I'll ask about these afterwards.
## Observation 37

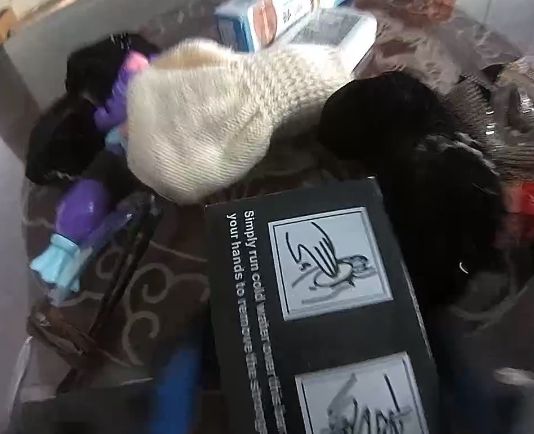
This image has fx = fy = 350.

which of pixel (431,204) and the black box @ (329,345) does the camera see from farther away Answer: Pixel (431,204).
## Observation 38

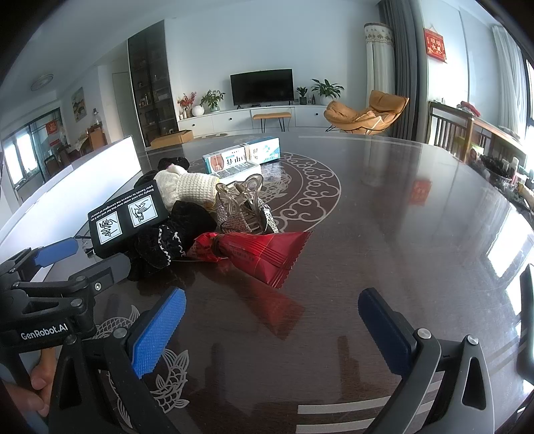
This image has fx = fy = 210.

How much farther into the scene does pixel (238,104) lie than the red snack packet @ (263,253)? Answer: 2553mm.
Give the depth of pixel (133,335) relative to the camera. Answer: 63mm.
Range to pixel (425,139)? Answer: 1829mm.
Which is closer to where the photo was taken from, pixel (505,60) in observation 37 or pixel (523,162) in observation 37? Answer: Pixel (523,162) in observation 37.
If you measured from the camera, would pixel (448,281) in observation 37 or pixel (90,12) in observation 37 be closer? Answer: Pixel (448,281) in observation 37.
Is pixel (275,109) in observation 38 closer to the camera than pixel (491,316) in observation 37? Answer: No.
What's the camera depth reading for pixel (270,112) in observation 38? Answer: 2555mm.
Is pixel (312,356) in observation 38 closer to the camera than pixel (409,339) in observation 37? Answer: No.
